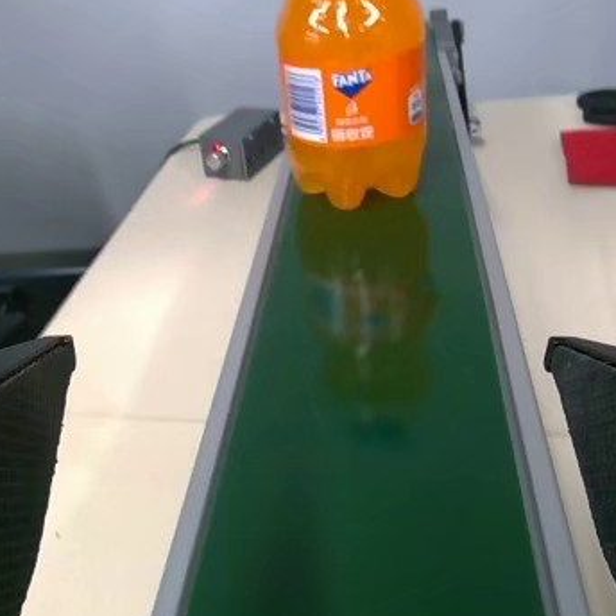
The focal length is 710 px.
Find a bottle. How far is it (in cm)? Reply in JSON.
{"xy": [350, 29], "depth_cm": 27.8}
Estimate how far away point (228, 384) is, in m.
0.224
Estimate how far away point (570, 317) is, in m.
0.336
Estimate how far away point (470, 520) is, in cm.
16.0
